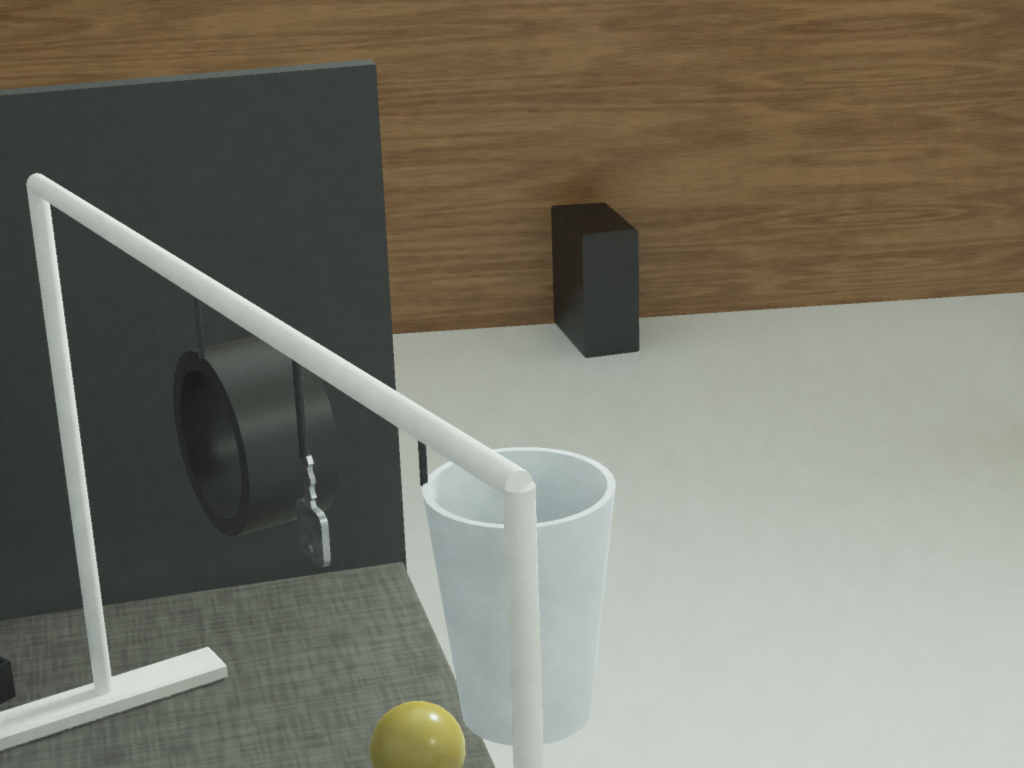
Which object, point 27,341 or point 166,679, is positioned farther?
point 27,341

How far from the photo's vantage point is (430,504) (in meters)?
0.680

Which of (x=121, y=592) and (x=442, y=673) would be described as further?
(x=121, y=592)

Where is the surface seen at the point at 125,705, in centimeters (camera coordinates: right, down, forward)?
(-25.1, 20.9, 116.9)

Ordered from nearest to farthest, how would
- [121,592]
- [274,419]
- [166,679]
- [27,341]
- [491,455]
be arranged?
[491,455], [274,419], [166,679], [27,341], [121,592]

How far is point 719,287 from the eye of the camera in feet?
12.713

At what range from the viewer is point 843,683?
245.7 centimetres

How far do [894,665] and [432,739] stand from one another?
5.164 feet

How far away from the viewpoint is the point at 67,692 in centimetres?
117.3

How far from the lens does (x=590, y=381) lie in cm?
354.0

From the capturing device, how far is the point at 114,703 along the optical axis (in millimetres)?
1165

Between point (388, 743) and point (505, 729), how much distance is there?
357 mm

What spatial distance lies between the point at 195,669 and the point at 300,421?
18.02 inches

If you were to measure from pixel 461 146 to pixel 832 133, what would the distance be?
78.0 centimetres

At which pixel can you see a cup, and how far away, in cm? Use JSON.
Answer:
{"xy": [559, 585], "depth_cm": 67.4}

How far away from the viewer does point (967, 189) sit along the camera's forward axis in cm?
385.4

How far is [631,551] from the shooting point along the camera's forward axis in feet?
9.344

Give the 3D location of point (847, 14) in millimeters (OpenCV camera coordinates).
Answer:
(687, -756, 3689)
